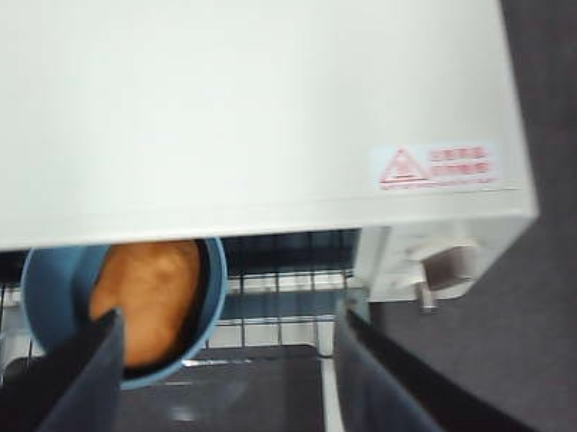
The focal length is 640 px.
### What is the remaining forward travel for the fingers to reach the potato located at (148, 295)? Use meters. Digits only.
0.202

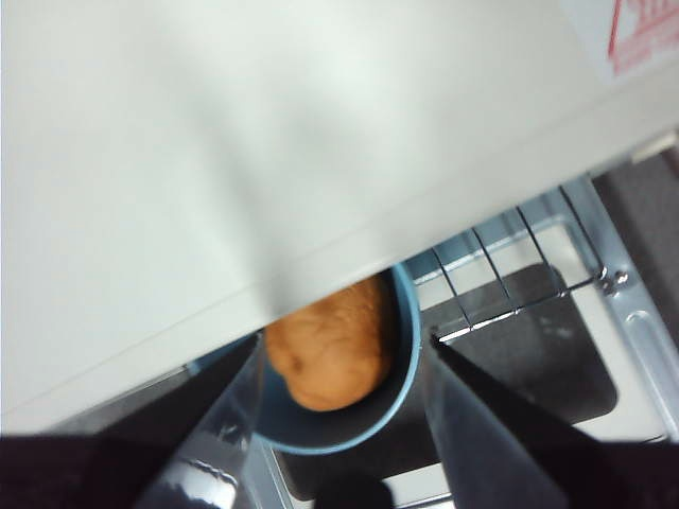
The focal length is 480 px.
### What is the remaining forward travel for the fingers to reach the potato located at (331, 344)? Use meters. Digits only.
0.070

